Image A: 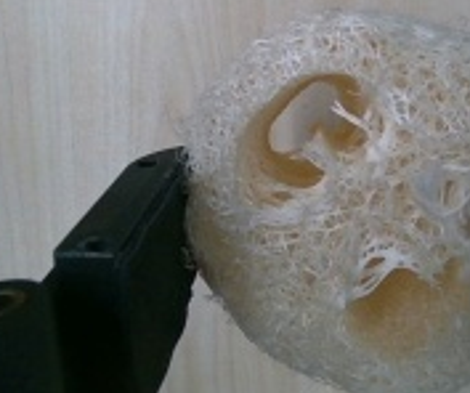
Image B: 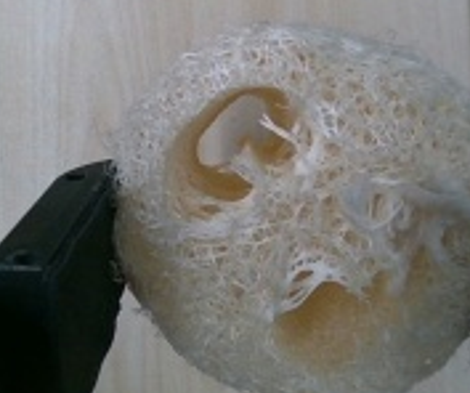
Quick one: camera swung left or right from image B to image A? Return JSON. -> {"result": "left"}
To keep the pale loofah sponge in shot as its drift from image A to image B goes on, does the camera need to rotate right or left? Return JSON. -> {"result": "left"}
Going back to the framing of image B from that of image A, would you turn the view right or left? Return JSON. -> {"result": "right"}
